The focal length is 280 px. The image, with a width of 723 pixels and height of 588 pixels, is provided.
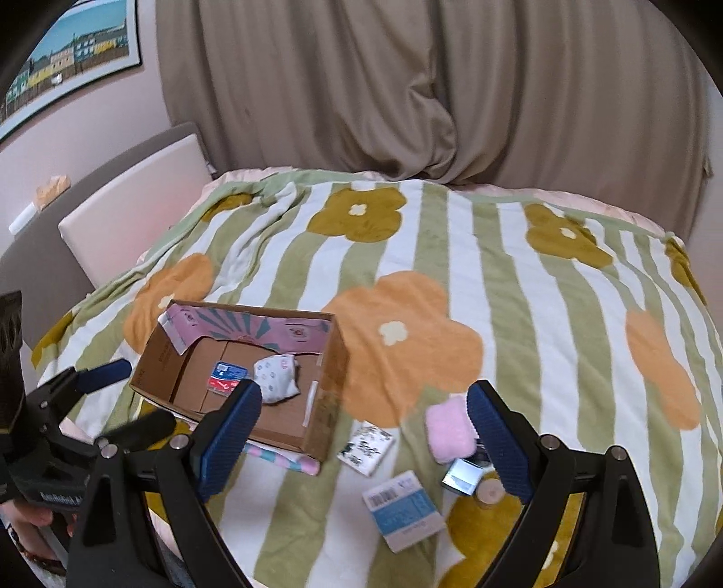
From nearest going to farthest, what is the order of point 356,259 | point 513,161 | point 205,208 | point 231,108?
point 356,259 < point 205,208 < point 513,161 < point 231,108

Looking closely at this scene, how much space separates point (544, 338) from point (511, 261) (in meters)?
0.200

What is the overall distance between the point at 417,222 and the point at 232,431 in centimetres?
63.0

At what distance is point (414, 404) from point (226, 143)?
4.150 ft

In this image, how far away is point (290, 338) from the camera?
38.3 centimetres

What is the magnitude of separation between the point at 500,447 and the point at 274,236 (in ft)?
2.200

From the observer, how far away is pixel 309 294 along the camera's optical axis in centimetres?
52.6

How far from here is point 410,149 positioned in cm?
74.3

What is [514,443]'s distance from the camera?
0.069 meters

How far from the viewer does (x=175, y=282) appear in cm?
56.5

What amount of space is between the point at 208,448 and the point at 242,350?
40.6 cm

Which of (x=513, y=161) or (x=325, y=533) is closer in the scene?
(x=325, y=533)

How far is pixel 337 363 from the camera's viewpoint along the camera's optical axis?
0.347 metres

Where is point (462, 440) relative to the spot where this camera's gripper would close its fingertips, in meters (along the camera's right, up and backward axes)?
(0.114, -0.113, -0.146)

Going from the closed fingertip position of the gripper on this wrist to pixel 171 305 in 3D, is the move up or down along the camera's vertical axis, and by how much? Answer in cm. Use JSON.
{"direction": "up", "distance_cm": 4.4}

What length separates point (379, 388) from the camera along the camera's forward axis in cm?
37.1

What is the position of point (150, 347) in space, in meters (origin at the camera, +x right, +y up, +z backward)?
(-0.348, -0.063, -0.358)

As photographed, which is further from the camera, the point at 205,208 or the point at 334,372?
the point at 205,208

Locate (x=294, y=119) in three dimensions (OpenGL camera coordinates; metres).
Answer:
(-0.242, 0.688, -0.815)

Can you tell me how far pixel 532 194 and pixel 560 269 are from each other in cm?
44.1

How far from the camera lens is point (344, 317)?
1.515 feet

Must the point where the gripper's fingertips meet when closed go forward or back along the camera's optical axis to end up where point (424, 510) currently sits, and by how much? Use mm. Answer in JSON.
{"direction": "forward", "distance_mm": 110}

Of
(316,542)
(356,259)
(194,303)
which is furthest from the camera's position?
(356,259)

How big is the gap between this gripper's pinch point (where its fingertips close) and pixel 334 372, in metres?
0.216

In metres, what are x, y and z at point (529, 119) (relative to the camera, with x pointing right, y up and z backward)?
(0.535, 0.600, -0.603)

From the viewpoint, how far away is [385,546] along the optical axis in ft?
0.741

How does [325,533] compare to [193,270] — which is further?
[193,270]
